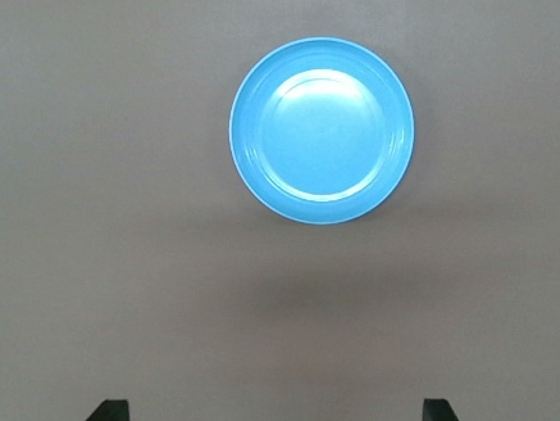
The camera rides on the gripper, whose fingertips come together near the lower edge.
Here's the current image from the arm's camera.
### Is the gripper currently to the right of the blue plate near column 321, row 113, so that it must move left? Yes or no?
no

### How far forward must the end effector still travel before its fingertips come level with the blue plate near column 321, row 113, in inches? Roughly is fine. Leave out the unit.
15

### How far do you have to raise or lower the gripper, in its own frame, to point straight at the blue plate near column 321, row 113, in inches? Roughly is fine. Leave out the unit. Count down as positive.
-6

